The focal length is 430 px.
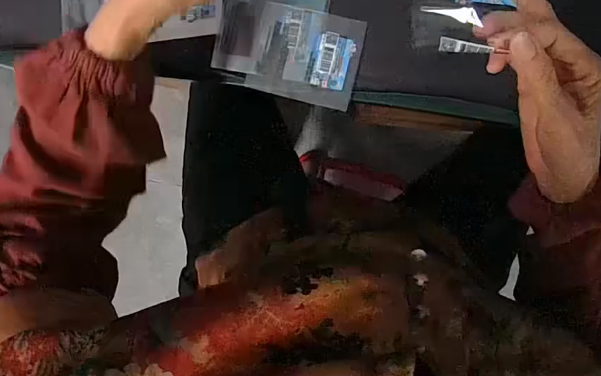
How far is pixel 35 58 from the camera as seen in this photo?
0.706ft

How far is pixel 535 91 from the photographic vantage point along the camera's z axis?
0.211 meters

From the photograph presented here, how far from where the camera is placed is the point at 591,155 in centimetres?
21.7

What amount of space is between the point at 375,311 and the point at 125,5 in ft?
0.746

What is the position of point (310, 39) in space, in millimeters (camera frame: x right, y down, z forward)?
(9, -114, 319)

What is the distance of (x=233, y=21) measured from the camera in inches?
12.76

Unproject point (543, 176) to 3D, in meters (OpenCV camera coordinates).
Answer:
(0.160, -0.003, 0.250)

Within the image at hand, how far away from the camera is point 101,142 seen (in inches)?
9.41

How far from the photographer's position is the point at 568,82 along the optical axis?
20.6cm

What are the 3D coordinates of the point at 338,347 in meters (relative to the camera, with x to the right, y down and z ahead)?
(0.022, 0.089, 0.227)

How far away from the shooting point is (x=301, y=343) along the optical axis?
0.753ft

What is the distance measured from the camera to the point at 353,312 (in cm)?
24.5

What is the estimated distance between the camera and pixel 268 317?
0.750ft
